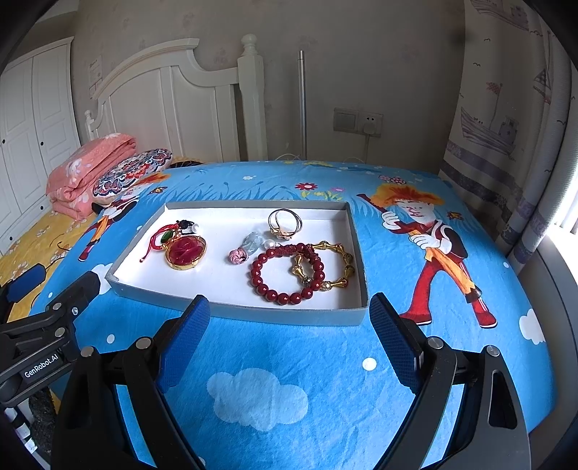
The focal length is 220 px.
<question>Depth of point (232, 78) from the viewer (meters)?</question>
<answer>Its depth is about 0.662 meters.</answer>
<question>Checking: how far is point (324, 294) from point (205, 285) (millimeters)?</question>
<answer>Estimated: 131 millimeters.</answer>
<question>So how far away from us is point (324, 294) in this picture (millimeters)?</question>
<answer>Point (324, 294) sits about 220 millimeters away.</answer>
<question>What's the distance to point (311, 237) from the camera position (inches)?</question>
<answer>Looks like 11.3 inches.</answer>
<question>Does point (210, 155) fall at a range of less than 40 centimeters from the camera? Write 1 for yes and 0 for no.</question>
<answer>0</answer>
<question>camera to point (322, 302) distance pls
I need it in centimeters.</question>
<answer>Roughly 21.3 centimeters.</answer>
